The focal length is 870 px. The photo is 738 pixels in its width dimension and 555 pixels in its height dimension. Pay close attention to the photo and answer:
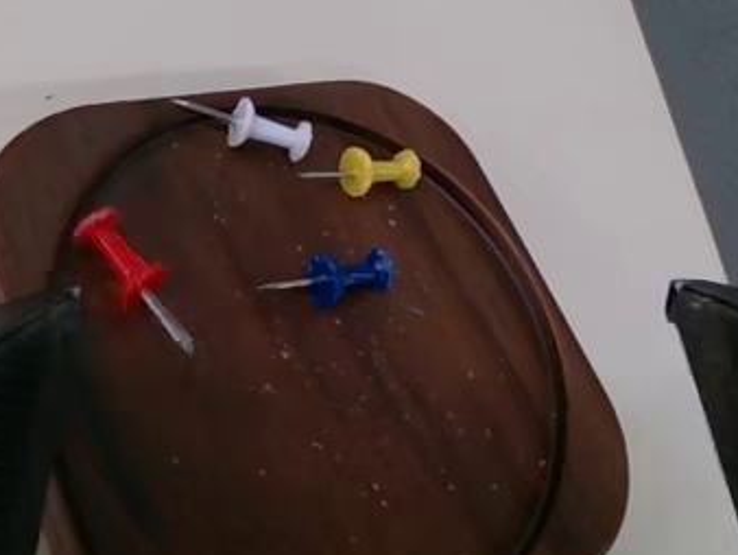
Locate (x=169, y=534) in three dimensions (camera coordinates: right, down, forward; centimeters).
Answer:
(-2.5, 3.2, 10.7)

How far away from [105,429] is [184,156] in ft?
0.156

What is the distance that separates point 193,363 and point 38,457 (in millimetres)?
37

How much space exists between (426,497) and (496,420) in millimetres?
20

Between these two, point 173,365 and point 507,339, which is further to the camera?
point 507,339

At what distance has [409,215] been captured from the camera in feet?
0.508

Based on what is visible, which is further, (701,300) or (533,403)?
(533,403)

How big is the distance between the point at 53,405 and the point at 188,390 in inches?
1.13

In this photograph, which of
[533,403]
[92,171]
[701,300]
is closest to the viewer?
[701,300]

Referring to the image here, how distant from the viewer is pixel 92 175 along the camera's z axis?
12.5cm

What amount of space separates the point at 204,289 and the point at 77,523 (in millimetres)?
39

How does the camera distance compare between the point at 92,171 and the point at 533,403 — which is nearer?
the point at 92,171

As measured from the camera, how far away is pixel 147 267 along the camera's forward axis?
11.9 centimetres

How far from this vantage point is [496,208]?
6.56 inches

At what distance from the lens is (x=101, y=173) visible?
0.126 m

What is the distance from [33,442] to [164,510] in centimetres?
2.9

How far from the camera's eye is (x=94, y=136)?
5.01 inches

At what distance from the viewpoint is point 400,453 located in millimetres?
130

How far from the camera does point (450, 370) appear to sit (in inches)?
5.58

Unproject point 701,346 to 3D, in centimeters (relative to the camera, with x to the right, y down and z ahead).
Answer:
(3.7, 0.8, 10.0)

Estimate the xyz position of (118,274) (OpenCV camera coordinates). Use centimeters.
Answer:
(-3.5, 0.0, 11.8)

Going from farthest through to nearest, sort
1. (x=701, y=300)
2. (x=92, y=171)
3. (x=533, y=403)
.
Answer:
(x=533, y=403), (x=92, y=171), (x=701, y=300)

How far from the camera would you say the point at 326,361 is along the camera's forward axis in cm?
13.1
